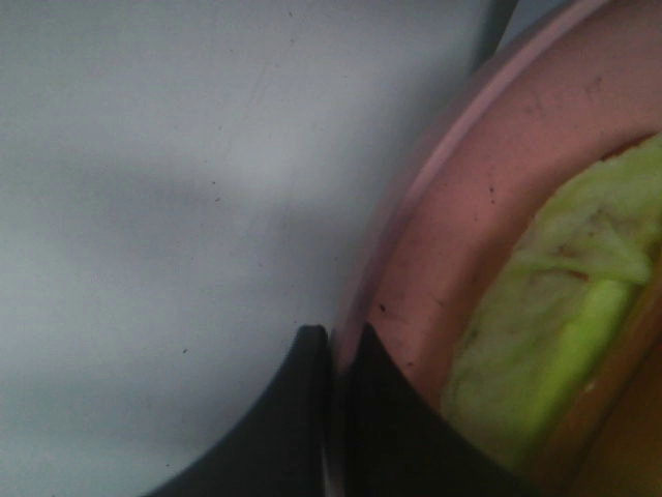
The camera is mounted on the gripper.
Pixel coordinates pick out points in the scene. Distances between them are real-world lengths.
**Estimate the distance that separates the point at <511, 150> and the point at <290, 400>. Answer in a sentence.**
Taking depth into account, the point at <511, 150> and the point at <290, 400> are 3.0 inches apart.

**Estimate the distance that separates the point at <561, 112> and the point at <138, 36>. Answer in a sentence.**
Taking depth into account, the point at <561, 112> and the point at <138, 36> are 4.9 inches apart.

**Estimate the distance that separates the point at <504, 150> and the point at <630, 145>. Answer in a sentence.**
Taking depth into account, the point at <504, 150> and the point at <630, 145> are 1.4 inches apart.

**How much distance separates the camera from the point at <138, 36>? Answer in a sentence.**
The point at <138, 36> lies at roughly 6.4 inches from the camera.

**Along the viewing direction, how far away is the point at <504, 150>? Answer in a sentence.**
The distance from the camera to the point at <504, 150> is 4.8 inches.

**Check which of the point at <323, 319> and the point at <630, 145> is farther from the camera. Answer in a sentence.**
Of the point at <323, 319> and the point at <630, 145>, the more distant from the viewpoint is the point at <323, 319>.

